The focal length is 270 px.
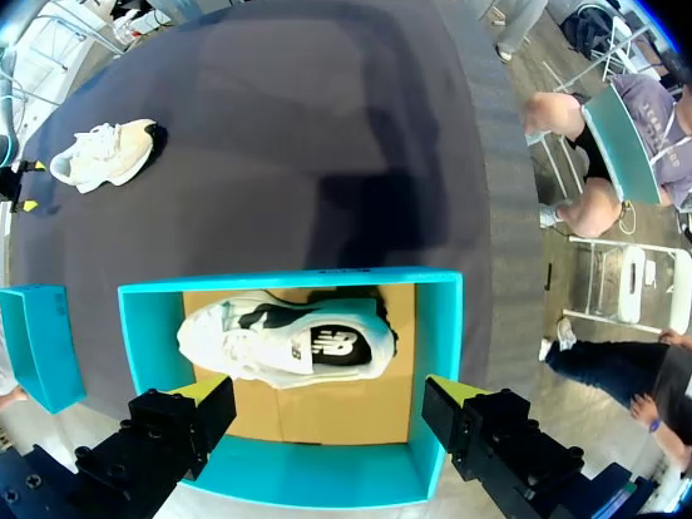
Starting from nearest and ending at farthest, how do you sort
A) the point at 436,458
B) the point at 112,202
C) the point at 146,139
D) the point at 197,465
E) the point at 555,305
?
the point at 197,465 < the point at 436,458 < the point at 146,139 < the point at 112,202 < the point at 555,305

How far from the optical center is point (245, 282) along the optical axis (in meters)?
0.224

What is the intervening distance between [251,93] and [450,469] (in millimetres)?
765

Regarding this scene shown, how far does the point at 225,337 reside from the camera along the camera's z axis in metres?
0.275

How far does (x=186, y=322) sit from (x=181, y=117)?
0.363m

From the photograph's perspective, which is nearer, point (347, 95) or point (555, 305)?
point (347, 95)

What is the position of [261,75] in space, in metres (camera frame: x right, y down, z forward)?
(-0.139, -0.323, 0.363)

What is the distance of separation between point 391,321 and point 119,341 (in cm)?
51.4

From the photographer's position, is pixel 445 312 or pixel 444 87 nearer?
pixel 445 312

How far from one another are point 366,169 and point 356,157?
0.079ft

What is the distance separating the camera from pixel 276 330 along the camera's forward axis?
0.877 feet

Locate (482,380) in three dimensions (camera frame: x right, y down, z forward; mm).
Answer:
(227, 193, 361)

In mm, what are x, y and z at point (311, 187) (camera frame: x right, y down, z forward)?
(-48, -102, 363)

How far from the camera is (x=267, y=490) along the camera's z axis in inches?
9.63

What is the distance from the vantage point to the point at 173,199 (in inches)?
14.27

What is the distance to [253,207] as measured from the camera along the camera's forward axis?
0.363 m

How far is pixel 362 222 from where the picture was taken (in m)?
0.362

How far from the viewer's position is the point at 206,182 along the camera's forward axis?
0.363m

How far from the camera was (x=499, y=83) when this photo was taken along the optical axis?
36.7 centimetres

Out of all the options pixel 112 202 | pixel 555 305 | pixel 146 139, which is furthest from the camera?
pixel 555 305

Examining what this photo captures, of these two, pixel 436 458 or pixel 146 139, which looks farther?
pixel 146 139

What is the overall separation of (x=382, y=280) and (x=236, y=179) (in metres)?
0.276

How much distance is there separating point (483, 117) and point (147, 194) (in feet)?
1.963
